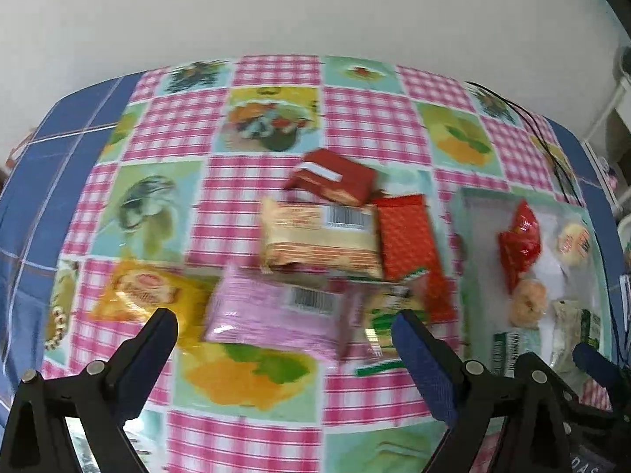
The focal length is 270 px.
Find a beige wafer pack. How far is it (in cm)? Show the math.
Location: (336, 236)
Edge pixels: (261, 232), (378, 241)
Apparent size = √((378 - 261)² + (241 - 232)²) = 117 px
Real size ≈ 9.0 cm
Depth = focal length · real size / apparent size = 270 · 9.0 / 117 = 20.8 cm
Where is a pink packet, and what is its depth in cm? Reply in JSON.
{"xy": [251, 309], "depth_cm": 16.8}
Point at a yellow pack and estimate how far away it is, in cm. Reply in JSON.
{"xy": [136, 288], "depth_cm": 16.8}
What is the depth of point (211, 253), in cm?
22.9
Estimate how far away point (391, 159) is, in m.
0.264
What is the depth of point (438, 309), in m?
0.194
